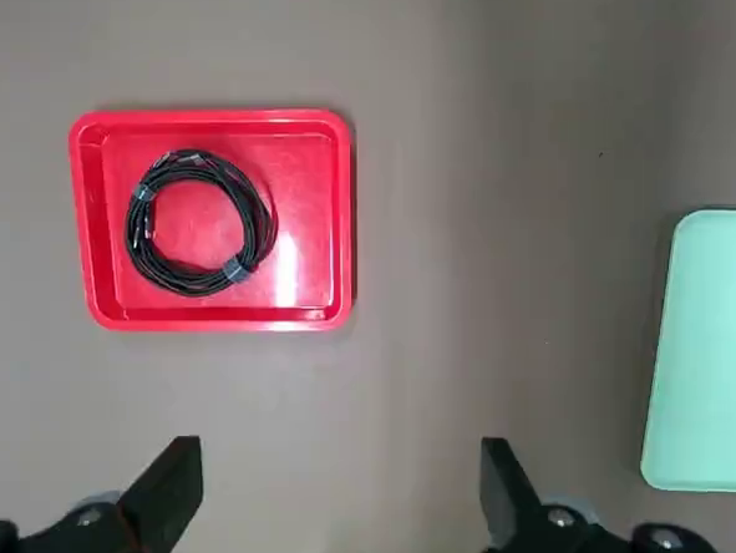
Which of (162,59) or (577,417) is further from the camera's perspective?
(577,417)

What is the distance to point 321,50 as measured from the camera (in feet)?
1.891

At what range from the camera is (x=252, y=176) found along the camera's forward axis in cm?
60.2

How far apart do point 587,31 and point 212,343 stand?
23.61 inches

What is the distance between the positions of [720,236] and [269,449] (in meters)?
0.647

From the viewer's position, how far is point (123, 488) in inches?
26.51

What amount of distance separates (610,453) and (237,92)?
67.8cm

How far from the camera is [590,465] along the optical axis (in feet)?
2.139

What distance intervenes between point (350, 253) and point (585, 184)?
0.992 ft

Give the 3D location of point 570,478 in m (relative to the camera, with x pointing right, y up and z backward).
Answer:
(0.281, -0.280, -0.656)

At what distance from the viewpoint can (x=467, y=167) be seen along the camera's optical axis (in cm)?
59.4

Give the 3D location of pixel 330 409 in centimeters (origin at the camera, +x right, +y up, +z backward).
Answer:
(-5.0, -17.9, -64.7)

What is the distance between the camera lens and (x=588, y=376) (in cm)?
63.3

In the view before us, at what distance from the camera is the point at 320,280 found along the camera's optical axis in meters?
0.621

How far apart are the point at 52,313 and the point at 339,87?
0.473m

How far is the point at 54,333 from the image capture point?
0.639 metres

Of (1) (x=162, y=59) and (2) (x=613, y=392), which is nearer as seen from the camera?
(1) (x=162, y=59)

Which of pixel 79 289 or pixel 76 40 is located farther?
pixel 79 289

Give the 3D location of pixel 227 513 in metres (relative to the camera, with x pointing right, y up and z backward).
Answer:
(-0.200, -0.337, -0.676)

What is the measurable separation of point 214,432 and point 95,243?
29.2 cm

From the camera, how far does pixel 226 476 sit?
0.667 m
